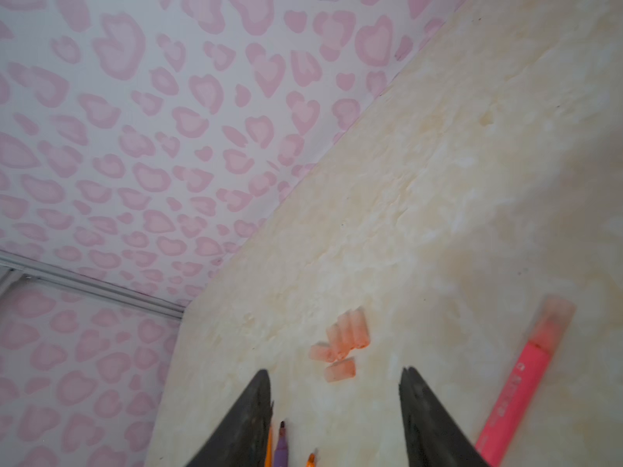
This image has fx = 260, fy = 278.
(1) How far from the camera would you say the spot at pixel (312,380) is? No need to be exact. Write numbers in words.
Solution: Thirty-two centimetres
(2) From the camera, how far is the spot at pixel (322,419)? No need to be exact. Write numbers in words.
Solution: Twenty-nine centimetres
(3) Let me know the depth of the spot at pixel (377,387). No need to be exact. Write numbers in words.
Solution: Twenty-five centimetres
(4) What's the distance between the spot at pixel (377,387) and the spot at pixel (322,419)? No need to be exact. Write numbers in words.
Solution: Eight centimetres
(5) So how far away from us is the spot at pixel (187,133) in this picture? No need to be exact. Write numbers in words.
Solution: Fifty-six centimetres
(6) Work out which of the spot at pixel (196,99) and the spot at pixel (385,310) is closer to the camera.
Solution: The spot at pixel (385,310)
